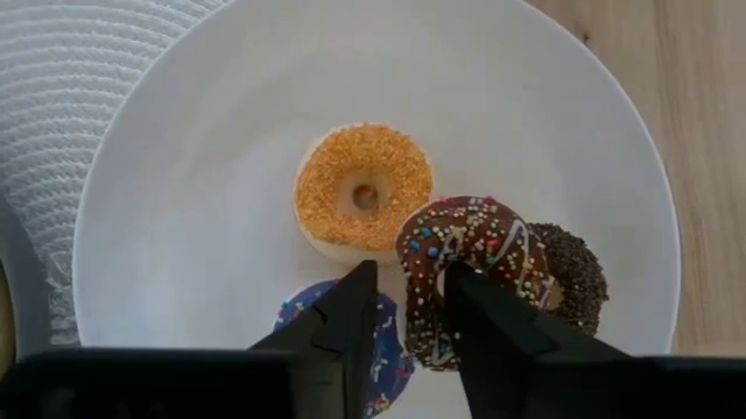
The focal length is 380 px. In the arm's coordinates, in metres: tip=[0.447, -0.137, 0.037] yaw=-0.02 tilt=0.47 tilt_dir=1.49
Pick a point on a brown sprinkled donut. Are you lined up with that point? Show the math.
Brown sprinkled donut: at (473, 262)
Going straight down, the gripper lands at: (411, 279)
Offset right in the image ~ 0.016 m
Offset up in the image ~ 0.004 m
Image right, in the arm's axes = (cos(yaw), sin(yaw)) = (cos(-0.02), sin(-0.02)) = (1.000, -0.020)
Image up, in the arm's axes = (-sin(yaw), cos(yaw)) = (0.020, 1.000)
Move = offset right * image right + offset up * image up = 0.016 * (1.000, -0.020) + 0.004 * (0.020, 1.000) = (0.016, 0.004) m
New position = tip + move = (0.447, -0.137) + (0.016, 0.004) = (0.463, -0.133) m
Length of the move = sqrt(0.016**2 + 0.004**2) = 0.016 m
Lined up (within 0.02 m)? 0.016 < 0.02, so yes
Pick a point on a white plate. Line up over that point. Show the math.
White plate: at (210, 139)
Going straight down, the gripper lands at: (411, 279)
Offset right in the image ~ -0.070 m
Offset up in the image ~ 0.050 m
Image right, in the arm's axes = (cos(yaw), sin(yaw)) = (cos(-0.02), sin(-0.02)) = (1.000, -0.020)
Image up, in the arm's axes = (-sin(yaw), cos(yaw)) = (0.020, 1.000)
Move = offset right * image right + offset up * image up = -0.070 * (1.000, -0.020) + 0.050 * (0.020, 1.000) = (-0.069, 0.051) m
New position = tip + move = (0.447, -0.137) + (-0.069, 0.051) = (0.378, -0.086) m
Length of the move = sqrt((-0.069)**2 + 0.051**2) = 0.086 m
Lined up already (within 0.02 m)? 0.086 >= 0.02, so no
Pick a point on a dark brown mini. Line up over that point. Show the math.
Dark brown mini: at (574, 274)
Going straight down, the gripper lands at: (411, 279)
Offset right in the image ~ 0.053 m
Offset up in the image ~ 0.001 m
Image right, in the arm's axes = (cos(yaw), sin(yaw)) = (cos(-0.02), sin(-0.02)) = (1.000, -0.020)
Image up, in the arm's axes = (-sin(yaw), cos(yaw)) = (0.020, 1.000)
Move = offset right * image right + offset up * image up = 0.053 * (1.000, -0.020) + 0.001 * (0.020, 1.000) = (0.053, 0.000) m
New position = tip + move = (0.447, -0.137) + (0.053, 0.000) = (0.500, -0.137) m
Length of the move = sqrt(0.053**2 + 0.000**2) = 0.053 m
Lined up already (within 0.02 m)? 0.053 >= 0.02, so no
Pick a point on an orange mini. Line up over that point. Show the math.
Orange mini: at (363, 199)
Going straight down, the gripper lands at: (411, 279)
Offset right in the image ~ -0.014 m
Offset up in the image ~ 0.026 m
Image right, in the arm's axes = (cos(yaw), sin(yaw)) = (cos(-0.02), sin(-0.02)) = (1.000, -0.020)
Image up, in the arm's axes = (-sin(yaw), cos(yaw)) = (0.020, 1.000)
Move = offset right * image right + offset up * image up = -0.014 * (1.000, -0.020) + 0.026 * (0.020, 1.000) = (-0.013, 0.026) m
New position = tip + move = (0.447, -0.137) + (-0.013, 0.026) = (0.434, -0.111) m
Length of the move = sqrt((-0.013)**2 + 0.026**2) = 0.029 m
Lined up already (within 0.02 m)? 0.029 >= 0.02, so no
